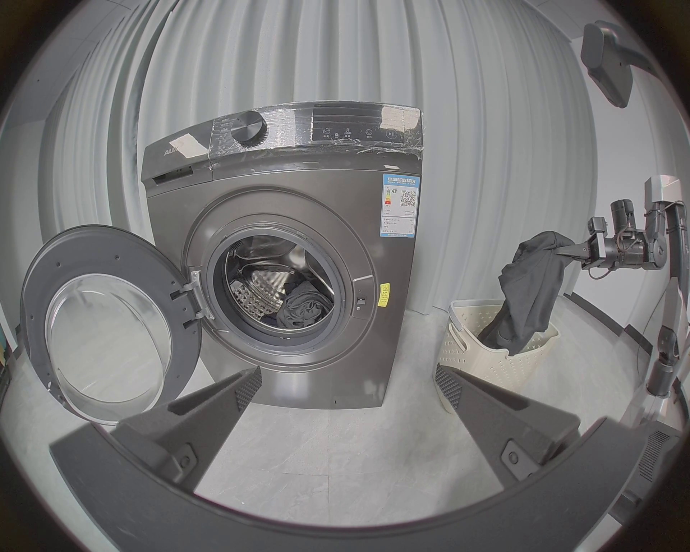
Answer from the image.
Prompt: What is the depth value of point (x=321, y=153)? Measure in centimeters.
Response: 26.9

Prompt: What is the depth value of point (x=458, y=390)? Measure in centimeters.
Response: 7.3

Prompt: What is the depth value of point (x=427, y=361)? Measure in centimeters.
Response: 76.7

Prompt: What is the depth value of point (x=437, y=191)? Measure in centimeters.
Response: 83.4

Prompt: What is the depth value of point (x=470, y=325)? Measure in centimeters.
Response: 62.6

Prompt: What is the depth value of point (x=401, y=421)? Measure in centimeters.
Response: 52.6

